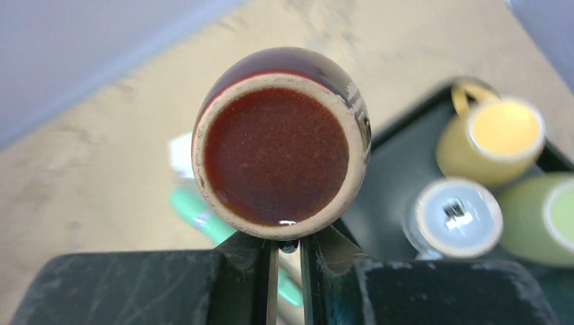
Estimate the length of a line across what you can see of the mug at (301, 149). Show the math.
Physical span ≈ 4.3 cm
Edge pixels: (198, 115), (365, 171)
Span in pixels = √((365 - 198)² + (171 - 115)²) = 176 px
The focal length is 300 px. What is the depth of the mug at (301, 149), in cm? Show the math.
Distance from the camera = focal length × physical span / span in pixels = 300 × 4.3 / 176 = 7.3 cm
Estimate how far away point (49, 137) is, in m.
0.596
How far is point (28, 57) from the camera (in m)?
0.504
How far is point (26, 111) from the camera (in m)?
0.615
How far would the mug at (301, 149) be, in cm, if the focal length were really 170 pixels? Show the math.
Distance from the camera = focal length × physical span / span in pixels = 170 × 4.3 / 176 = 4.2 cm
